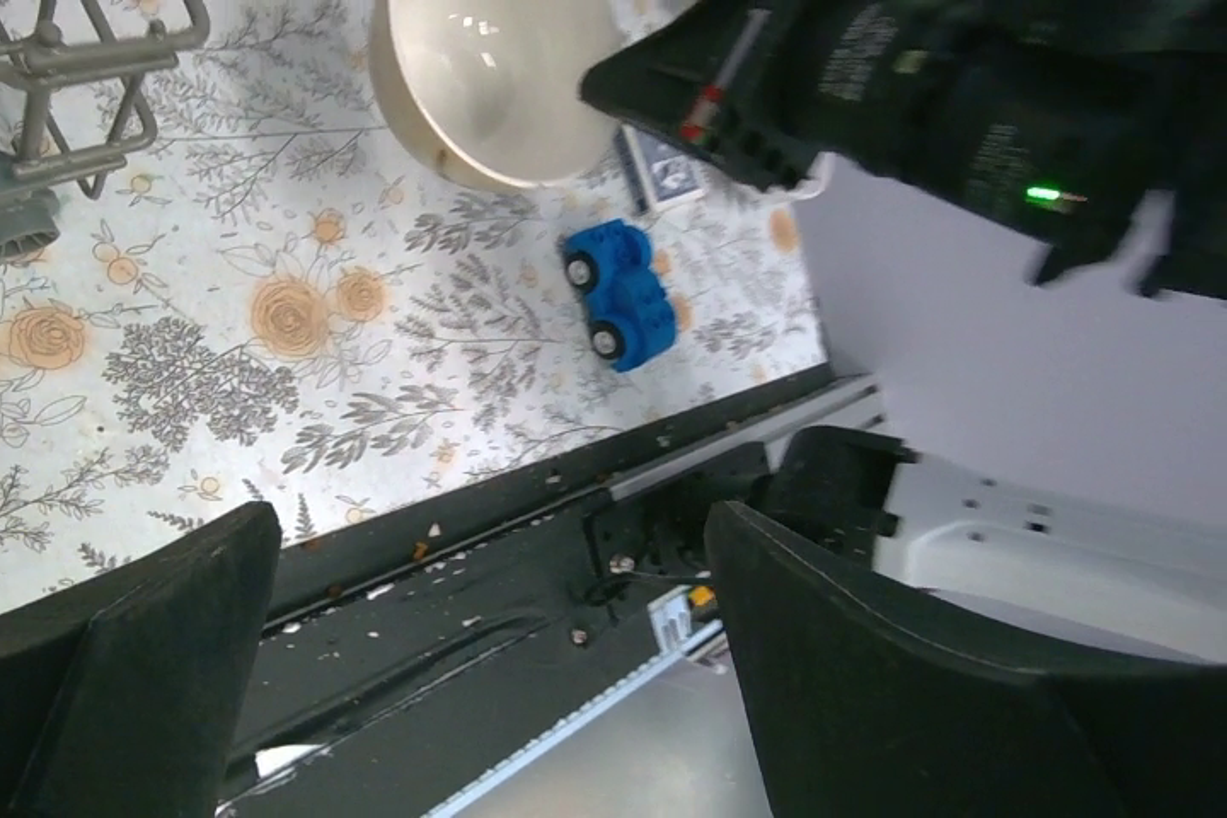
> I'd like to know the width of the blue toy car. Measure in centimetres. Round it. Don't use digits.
Five centimetres
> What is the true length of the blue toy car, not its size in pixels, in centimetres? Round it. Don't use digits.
Nine centimetres
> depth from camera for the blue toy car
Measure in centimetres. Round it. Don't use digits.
Forty-seven centimetres
